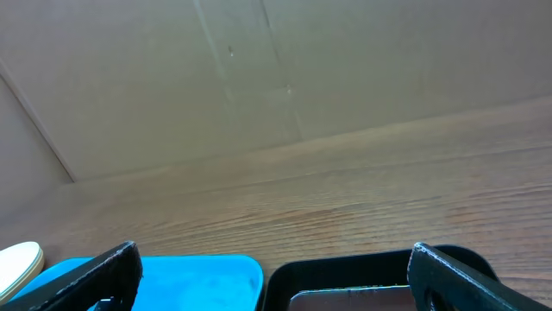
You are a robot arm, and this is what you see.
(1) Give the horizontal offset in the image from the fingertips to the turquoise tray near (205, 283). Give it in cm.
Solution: left: 8.6 cm
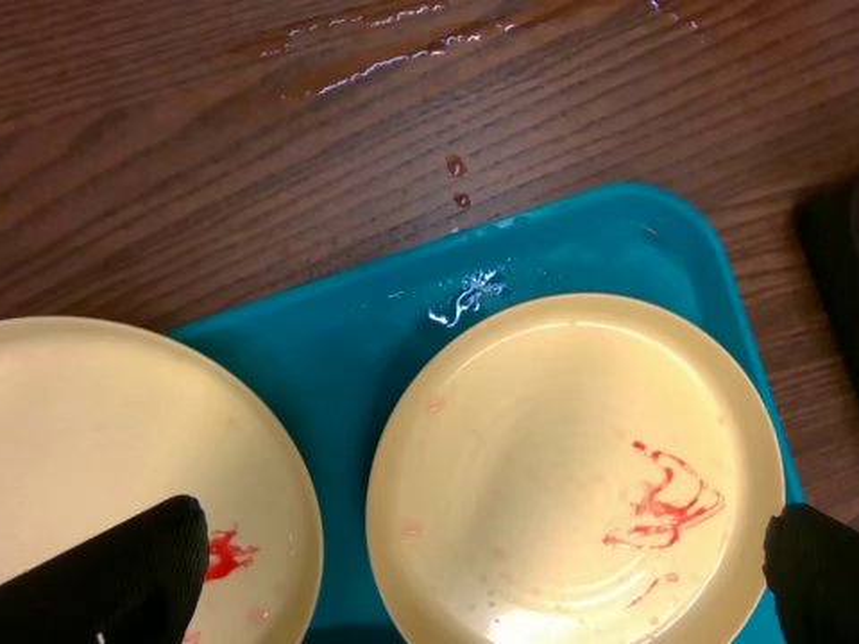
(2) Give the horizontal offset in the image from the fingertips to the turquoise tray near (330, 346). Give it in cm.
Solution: left: 7.0 cm
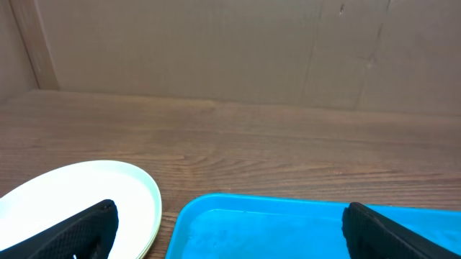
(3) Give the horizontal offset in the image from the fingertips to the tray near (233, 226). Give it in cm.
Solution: right: 0.2 cm
